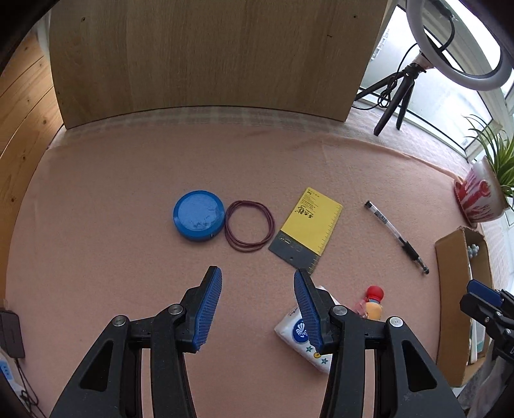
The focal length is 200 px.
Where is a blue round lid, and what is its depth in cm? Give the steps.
Pixel: (199, 212)
Edge pixels: (172, 215), (224, 215)
Size in the image = 224 - 172 = 52 px
Actual size ≈ 4.9 cm
Distance = focal length × actual size / size in the image = 200 × 4.9 / 52 = 18.8 cm
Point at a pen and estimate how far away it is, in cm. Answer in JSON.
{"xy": [405, 246], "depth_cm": 21.1}
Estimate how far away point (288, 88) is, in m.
0.260
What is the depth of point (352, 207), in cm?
22.8
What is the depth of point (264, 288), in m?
0.171
